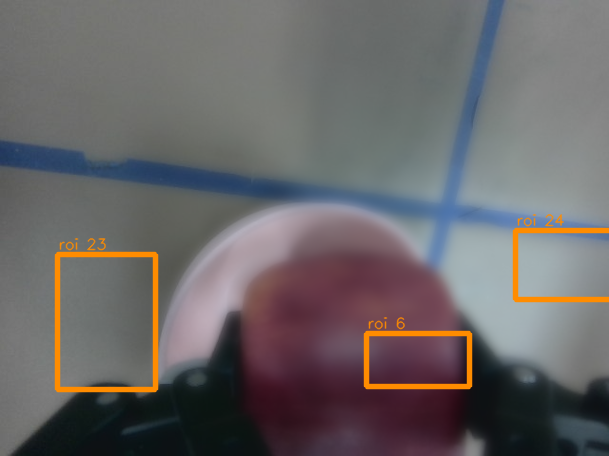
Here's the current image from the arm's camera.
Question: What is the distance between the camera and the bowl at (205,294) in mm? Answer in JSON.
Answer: {"estimate_mm": 217}

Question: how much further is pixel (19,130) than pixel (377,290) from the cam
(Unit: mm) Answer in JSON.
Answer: {"estimate_mm": 51}

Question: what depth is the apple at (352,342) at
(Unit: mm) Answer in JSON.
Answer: {"estimate_mm": 116}

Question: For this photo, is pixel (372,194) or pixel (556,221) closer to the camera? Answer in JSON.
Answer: {"estimate": "pixel (372,194)"}

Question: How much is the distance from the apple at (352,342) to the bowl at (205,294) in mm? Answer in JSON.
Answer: {"estimate_mm": 119}

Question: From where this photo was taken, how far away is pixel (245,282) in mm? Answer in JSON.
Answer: {"estimate_mm": 225}

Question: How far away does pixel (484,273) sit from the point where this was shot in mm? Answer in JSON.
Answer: {"estimate_mm": 288}

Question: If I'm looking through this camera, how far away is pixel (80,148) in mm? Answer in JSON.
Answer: {"estimate_mm": 184}

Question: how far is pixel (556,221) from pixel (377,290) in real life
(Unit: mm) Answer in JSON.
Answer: {"estimate_mm": 230}

